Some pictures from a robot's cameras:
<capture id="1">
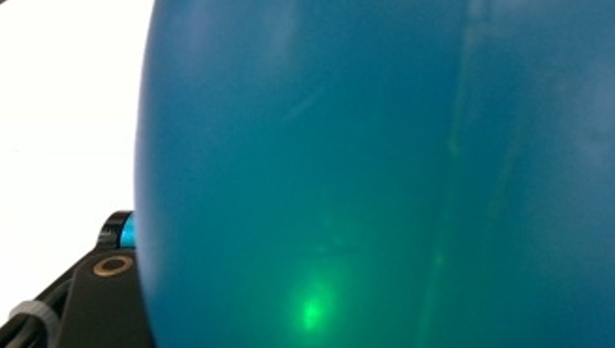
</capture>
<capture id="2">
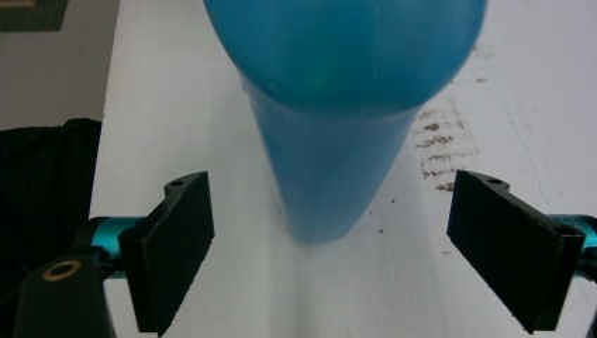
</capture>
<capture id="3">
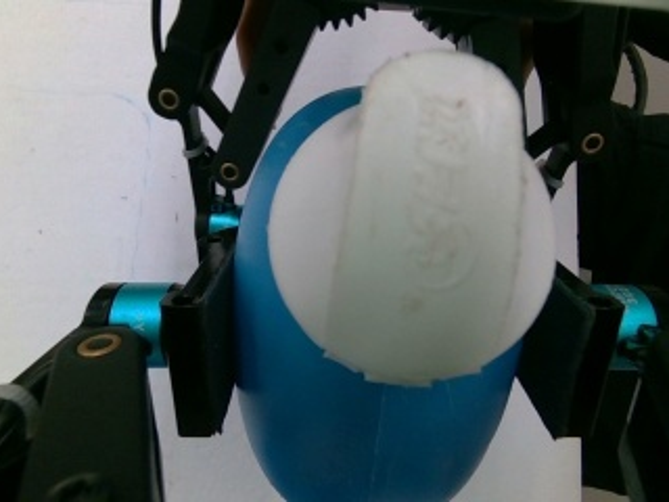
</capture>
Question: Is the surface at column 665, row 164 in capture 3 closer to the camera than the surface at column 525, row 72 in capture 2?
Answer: No.

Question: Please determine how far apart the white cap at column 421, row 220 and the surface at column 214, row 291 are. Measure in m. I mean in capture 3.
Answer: Approximately 0.04 m.

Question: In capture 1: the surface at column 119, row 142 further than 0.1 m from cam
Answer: Yes.

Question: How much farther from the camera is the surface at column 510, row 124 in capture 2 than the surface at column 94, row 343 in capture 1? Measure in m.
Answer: 0.16 m.

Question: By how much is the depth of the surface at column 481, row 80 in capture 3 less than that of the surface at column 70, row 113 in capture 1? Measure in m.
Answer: 0.17 m.

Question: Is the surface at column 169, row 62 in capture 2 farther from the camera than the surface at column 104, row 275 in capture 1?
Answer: Yes.

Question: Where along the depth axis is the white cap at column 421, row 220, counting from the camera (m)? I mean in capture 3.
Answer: Approximately 0.06 m.

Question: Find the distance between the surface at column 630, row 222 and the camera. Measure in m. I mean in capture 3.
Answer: Approximately 0.41 m.

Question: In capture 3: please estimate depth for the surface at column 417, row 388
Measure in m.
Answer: Approximately 0.08 m.

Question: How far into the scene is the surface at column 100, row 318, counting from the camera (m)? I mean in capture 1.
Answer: Approximately 0.06 m.

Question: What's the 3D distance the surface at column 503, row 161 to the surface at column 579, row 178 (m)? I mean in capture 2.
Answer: Approximately 0.05 m.

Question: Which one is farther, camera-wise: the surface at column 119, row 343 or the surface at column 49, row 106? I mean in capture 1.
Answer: The surface at column 49, row 106.

